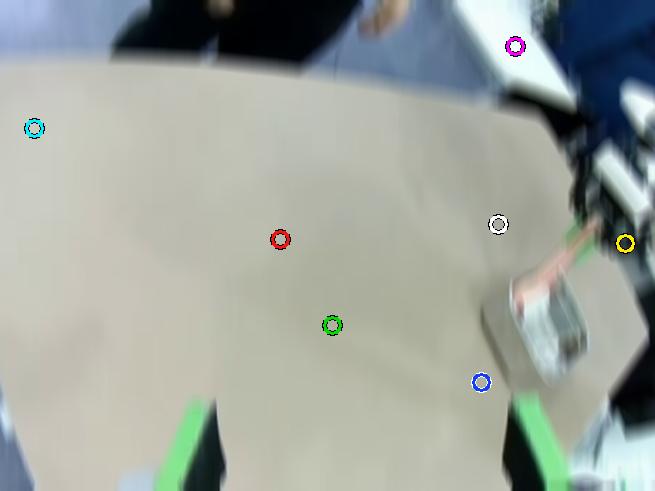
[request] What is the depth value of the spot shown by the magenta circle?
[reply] 136.8 centimetres
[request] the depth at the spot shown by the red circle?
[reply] 48.5 centimetres
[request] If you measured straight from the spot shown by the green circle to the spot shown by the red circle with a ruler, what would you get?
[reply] 9.5 centimetres
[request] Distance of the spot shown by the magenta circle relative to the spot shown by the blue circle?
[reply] 115.5 centimetres
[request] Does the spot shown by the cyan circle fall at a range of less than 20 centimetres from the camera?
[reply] No
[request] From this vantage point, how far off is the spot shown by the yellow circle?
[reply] 53.5 centimetres
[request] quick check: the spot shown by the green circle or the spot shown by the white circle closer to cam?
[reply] The spot shown by the green circle
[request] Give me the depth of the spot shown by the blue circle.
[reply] 57.0 centimetres
